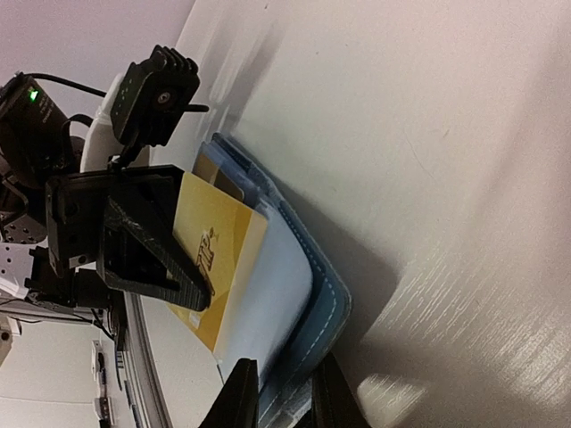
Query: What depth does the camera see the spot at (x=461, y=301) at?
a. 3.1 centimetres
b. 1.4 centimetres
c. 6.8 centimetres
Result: c
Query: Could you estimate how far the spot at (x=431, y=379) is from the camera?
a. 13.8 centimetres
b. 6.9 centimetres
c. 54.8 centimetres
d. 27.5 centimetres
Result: b
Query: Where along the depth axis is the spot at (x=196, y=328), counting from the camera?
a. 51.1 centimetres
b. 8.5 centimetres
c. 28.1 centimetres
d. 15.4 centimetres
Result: d
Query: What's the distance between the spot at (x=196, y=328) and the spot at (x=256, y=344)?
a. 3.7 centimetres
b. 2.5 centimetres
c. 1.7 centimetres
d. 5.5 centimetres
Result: d
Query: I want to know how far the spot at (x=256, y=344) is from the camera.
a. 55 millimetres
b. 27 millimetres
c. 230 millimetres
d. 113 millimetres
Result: d
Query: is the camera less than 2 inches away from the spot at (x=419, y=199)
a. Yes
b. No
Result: b
